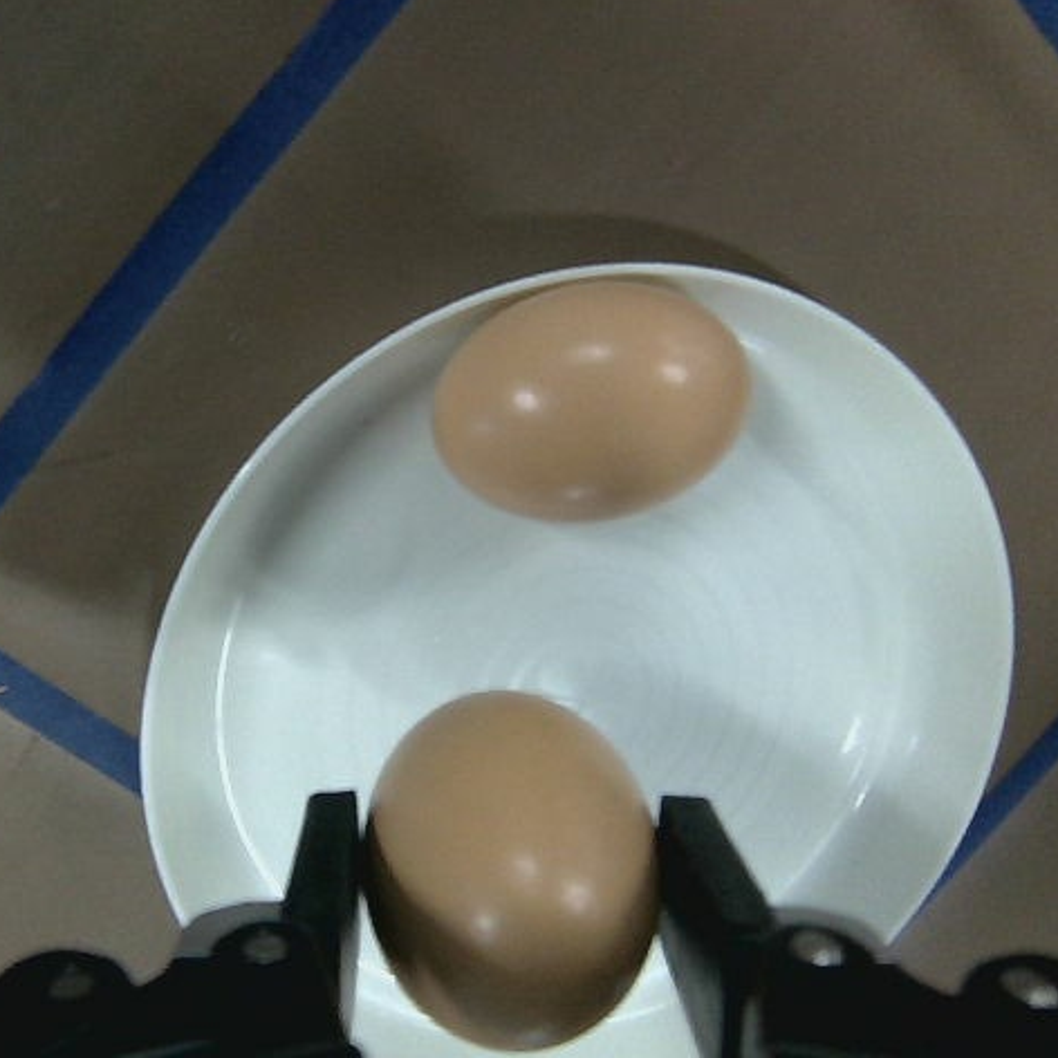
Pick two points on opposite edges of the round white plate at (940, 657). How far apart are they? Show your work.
Actual span ≈ 17.6 cm
Opposite edges: (173, 586), (1013, 608)
Span in pixels = √((1013 - 173)² + (608 - 586)²) = 840 px
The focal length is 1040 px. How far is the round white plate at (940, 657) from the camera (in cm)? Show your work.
Distance = focal length · actual span / span in pixels = 1040 · 17.6 / 840 = 21.8 cm
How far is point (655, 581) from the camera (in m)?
0.223
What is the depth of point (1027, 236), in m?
0.225
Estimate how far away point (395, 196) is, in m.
0.198
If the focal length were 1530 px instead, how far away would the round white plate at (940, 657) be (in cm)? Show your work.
Distance = focal length · actual span / span in pixels = 1530 · 17.6 / 840 = 32.1 cm
